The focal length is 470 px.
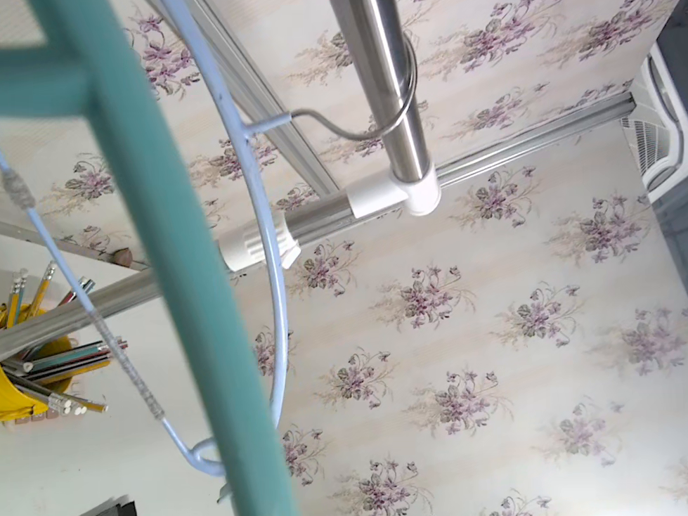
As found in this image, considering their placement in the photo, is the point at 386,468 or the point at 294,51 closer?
the point at 294,51

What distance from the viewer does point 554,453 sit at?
35.33 inches

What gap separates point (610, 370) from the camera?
2.974 feet

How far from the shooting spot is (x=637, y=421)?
88.0 cm

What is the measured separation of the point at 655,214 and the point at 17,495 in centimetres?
110.4

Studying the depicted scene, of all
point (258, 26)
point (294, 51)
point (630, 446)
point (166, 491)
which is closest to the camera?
point (258, 26)

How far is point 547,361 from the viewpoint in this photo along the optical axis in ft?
3.056

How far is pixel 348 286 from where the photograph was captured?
103.0cm

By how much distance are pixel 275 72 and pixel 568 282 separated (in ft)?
2.242

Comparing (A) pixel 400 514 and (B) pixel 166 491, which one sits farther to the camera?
(A) pixel 400 514

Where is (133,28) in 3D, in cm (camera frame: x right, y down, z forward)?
(-20.1, -20.1, 45.9)

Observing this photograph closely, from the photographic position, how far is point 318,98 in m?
0.663

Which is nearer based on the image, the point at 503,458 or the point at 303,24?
the point at 303,24

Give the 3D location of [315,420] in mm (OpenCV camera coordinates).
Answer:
(-65, 334, 998)

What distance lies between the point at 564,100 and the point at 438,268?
361 millimetres

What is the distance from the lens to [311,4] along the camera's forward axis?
0.515m

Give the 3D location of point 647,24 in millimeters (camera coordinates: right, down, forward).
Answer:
(449, -320, 767)

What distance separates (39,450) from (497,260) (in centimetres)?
84.0

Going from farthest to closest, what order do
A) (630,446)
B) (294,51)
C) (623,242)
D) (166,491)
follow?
(623,242) > (630,446) > (166,491) > (294,51)

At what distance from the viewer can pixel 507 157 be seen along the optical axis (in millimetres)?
981

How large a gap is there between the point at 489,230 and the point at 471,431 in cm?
38.3

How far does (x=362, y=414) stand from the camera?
981 millimetres

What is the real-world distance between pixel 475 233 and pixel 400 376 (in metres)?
0.316
